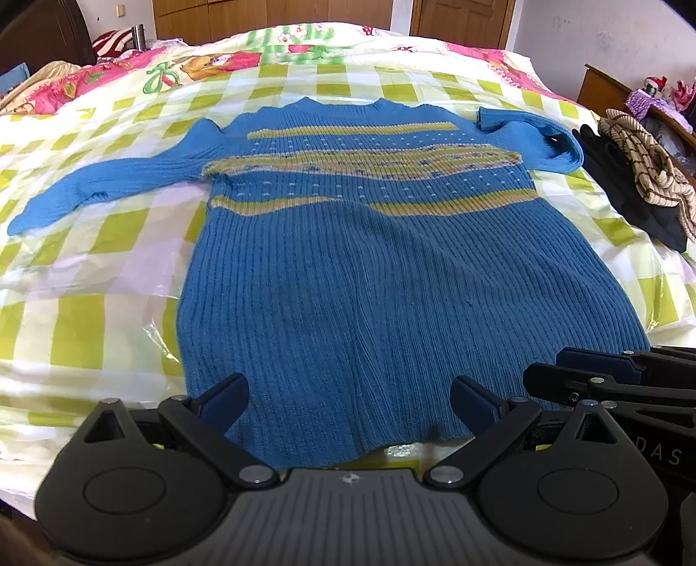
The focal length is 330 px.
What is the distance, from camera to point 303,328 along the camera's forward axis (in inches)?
7.86

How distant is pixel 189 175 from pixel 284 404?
0.25m

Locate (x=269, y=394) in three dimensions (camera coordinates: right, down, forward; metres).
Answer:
(-0.046, 0.051, 0.175)

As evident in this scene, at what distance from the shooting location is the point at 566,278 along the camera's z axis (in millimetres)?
231

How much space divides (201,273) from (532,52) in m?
3.11

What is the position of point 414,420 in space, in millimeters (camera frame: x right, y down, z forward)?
(36, 66, 172)

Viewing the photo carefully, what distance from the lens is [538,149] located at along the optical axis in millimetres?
369

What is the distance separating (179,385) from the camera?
0.18 m

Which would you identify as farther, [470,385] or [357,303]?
[357,303]

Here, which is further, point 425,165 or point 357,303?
point 425,165

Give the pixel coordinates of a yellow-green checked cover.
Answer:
(78, 270)

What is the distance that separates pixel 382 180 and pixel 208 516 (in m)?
0.31

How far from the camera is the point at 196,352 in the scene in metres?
0.18

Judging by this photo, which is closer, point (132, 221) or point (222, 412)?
point (222, 412)

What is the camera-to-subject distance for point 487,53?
86.4 cm

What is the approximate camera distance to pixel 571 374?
0.415 ft

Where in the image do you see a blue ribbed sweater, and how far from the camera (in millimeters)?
(360, 279), 220 millimeters

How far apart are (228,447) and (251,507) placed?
0.02 meters

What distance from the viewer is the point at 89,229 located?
0.808 ft
